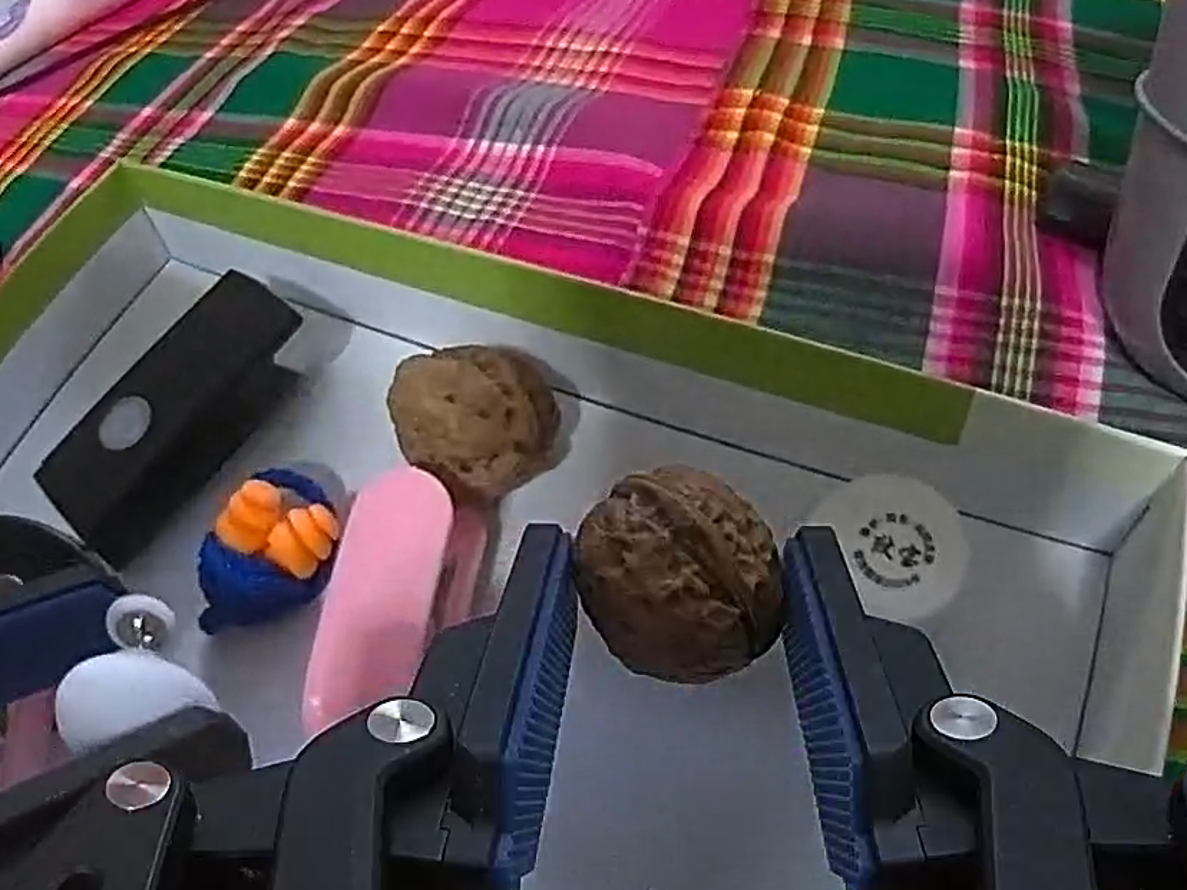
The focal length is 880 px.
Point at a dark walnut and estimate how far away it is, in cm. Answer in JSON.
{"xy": [677, 589], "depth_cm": 10.4}
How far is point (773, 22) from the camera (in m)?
0.268
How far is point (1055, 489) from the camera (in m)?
0.134
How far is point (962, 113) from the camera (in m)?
0.231
